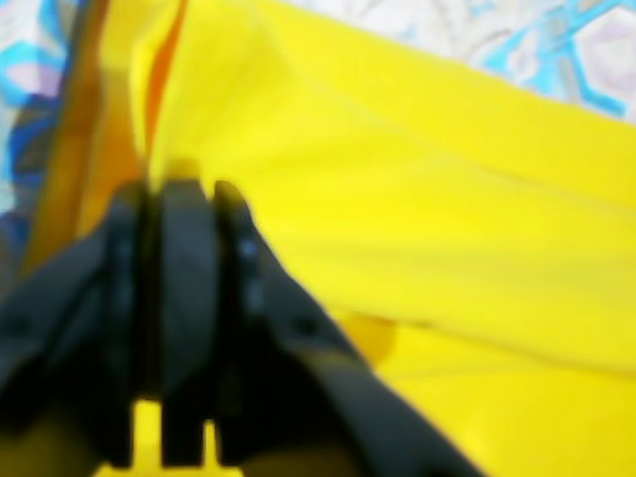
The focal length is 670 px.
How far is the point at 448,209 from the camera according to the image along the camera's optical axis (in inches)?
7.90

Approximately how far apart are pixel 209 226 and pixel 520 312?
136 millimetres

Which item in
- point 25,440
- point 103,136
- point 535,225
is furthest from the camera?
point 535,225

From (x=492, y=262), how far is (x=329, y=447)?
144 mm

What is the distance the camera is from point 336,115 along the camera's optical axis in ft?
0.581

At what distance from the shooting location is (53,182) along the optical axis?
0.157 metres

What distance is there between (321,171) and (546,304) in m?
0.086

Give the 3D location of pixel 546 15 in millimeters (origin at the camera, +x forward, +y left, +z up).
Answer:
(228, -68, 68)

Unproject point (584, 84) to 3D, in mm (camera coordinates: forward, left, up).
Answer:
(238, -82, 49)

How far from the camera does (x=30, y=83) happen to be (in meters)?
0.155

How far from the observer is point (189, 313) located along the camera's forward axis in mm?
91

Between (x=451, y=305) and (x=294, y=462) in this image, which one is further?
(x=451, y=305)

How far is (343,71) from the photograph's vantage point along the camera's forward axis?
18.7cm

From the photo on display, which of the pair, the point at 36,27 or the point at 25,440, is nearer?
the point at 25,440

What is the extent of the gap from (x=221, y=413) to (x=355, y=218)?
0.099m

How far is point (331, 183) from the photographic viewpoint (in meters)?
0.180

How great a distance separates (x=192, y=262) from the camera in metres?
0.095

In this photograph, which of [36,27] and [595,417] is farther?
[595,417]

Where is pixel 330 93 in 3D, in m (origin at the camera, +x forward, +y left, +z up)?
(0.179, -0.002, 0.037)

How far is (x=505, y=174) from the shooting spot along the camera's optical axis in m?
0.211

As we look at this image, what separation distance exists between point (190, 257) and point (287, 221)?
0.084 meters

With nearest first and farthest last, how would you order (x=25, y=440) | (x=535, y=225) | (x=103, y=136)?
1. (x=25, y=440)
2. (x=103, y=136)
3. (x=535, y=225)
